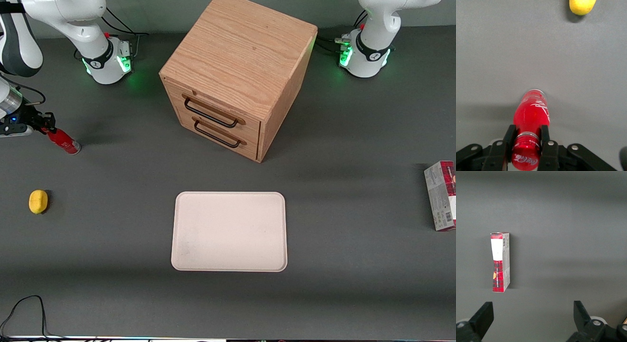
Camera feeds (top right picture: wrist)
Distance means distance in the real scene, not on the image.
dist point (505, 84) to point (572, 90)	15 centimetres
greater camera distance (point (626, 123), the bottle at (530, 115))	Point (626, 123)
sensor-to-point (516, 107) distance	30 centimetres
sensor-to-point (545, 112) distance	18 centimetres
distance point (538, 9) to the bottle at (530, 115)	22 centimetres
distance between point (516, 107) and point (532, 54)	12 centimetres
